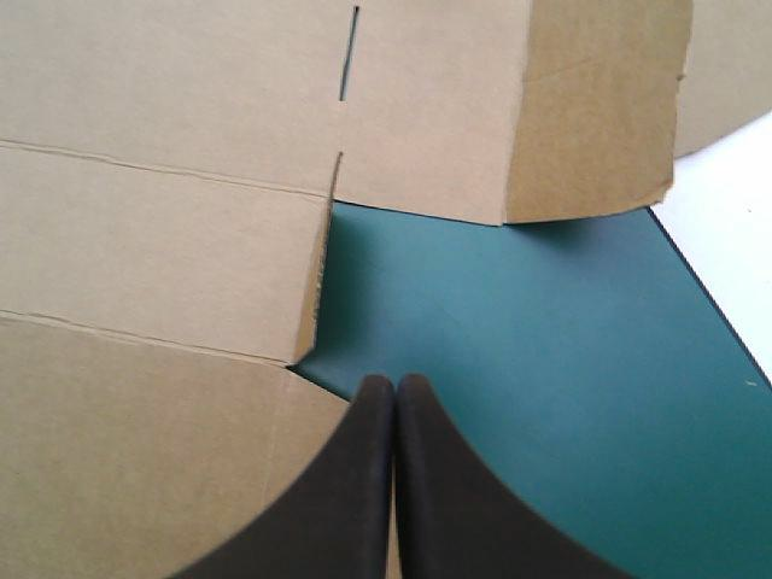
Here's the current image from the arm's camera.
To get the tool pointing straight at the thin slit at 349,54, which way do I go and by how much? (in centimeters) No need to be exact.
2 centimeters to the left, 6 centimeters up.
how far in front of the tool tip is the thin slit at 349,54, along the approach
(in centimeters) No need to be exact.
Approximately 28 centimeters.
